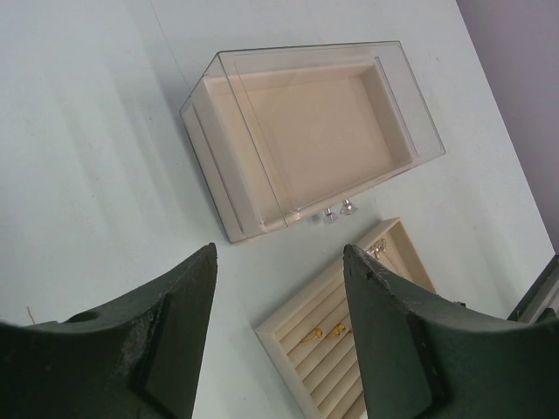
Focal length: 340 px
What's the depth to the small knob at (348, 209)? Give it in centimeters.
34.6

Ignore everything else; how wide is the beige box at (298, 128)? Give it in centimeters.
14.5

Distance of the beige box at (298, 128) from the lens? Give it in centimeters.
34.3

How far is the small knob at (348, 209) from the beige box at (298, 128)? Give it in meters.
0.095

